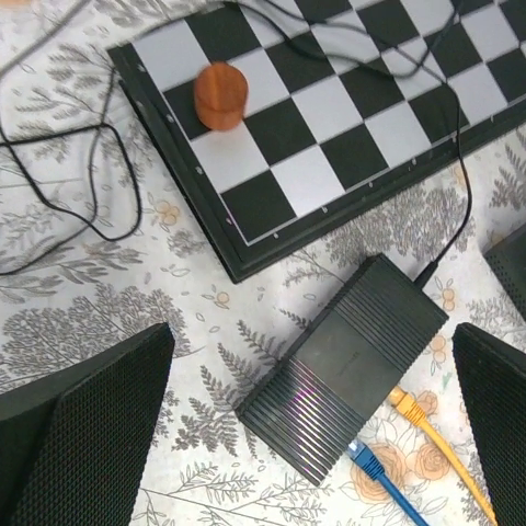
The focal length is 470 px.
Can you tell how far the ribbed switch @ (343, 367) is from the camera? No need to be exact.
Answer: Somewhere near 30 cm.
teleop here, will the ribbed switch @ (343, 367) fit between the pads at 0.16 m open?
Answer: yes
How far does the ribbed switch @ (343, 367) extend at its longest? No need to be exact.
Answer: Estimated 14 cm.
